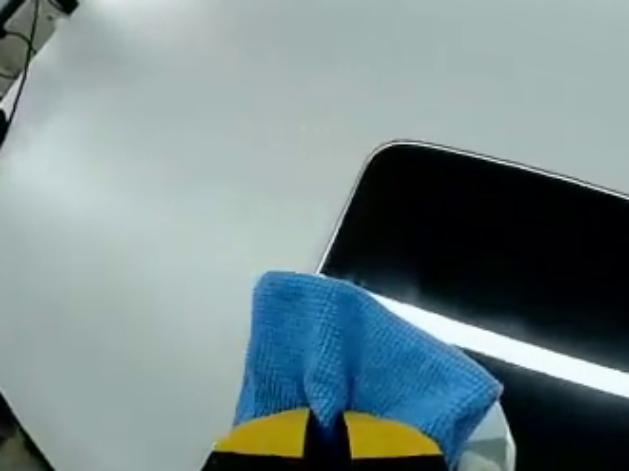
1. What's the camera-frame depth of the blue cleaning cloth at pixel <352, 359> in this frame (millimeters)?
Approximately 118 millimeters.
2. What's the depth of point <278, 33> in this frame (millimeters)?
Approximately 244 millimeters.
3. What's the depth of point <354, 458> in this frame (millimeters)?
Approximately 81 millimeters.
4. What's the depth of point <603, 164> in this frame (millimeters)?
Approximately 139 millimeters.
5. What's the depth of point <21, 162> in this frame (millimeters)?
Approximately 313 millimeters.
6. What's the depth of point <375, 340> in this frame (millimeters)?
Approximately 119 millimeters.
